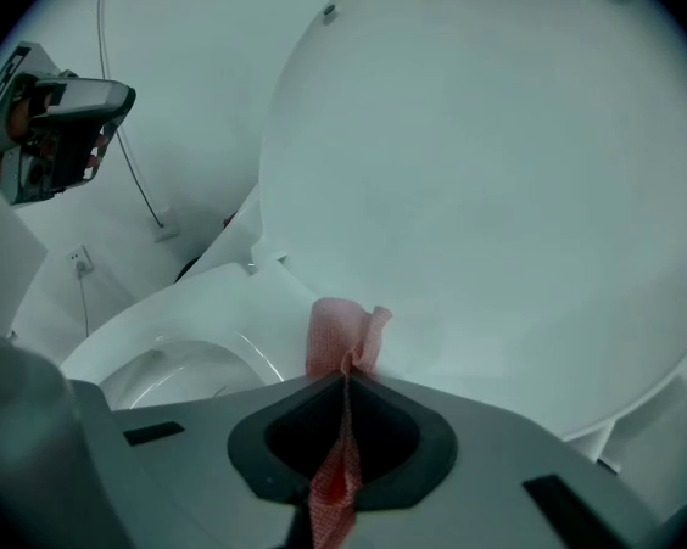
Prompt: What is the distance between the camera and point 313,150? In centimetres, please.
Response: roughly 15.3 centimetres

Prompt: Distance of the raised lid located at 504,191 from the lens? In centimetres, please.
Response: roughly 7.1 centimetres

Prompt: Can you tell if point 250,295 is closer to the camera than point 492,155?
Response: no

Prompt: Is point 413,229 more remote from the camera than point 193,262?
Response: no

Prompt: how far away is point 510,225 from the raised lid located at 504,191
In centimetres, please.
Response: roughly 1.8 centimetres

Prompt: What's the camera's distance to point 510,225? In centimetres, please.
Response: roughly 7.2 centimetres

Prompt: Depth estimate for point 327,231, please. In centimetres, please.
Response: roughly 16.6 centimetres

